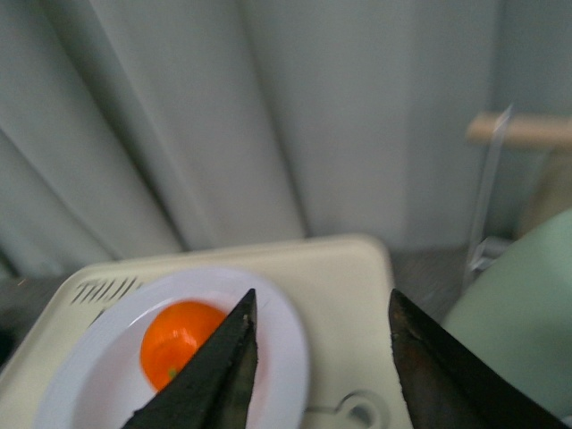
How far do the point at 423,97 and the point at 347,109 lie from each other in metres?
0.06

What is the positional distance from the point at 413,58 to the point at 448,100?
0.04 meters

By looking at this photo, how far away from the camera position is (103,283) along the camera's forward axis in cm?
43.5

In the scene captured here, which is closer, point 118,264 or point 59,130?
point 59,130

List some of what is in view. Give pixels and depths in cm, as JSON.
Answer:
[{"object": "plate", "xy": [284, 358], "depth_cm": 28.5}]

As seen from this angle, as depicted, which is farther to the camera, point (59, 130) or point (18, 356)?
point (18, 356)

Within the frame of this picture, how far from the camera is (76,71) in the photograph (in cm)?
28.6

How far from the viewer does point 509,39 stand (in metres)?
0.24

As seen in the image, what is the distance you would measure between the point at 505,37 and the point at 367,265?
21.6cm

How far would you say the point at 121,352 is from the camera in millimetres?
340

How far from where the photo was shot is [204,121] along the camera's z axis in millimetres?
277

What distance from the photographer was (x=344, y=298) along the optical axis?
333mm

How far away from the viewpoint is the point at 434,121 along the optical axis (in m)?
0.26

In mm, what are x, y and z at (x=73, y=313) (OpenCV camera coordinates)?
(-248, 110, 411)

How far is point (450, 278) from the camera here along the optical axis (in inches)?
12.75

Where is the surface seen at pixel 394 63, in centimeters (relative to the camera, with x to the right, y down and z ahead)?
(7.2, -10.3, 23.5)

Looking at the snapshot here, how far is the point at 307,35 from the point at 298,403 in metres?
0.26
